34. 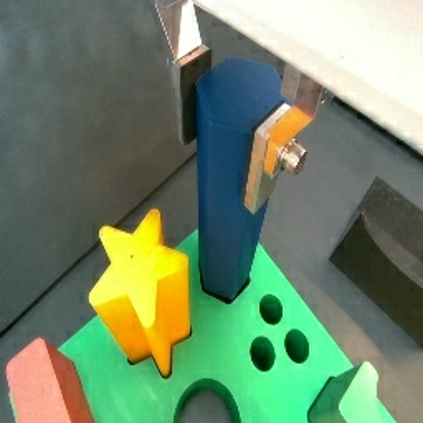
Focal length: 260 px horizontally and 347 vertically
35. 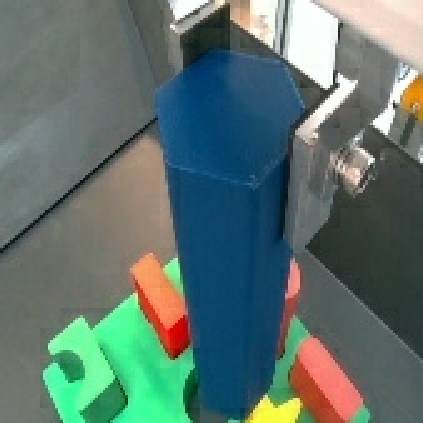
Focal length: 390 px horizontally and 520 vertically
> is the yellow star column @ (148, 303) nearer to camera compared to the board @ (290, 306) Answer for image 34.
yes
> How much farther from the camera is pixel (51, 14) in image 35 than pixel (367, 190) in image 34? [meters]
0.203 m
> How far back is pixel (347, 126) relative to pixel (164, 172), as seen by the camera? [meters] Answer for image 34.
0.081 m
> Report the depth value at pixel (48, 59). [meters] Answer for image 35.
0.545 m
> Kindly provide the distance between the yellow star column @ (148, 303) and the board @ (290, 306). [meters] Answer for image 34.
0.155 m
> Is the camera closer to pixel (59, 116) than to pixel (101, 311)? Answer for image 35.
no
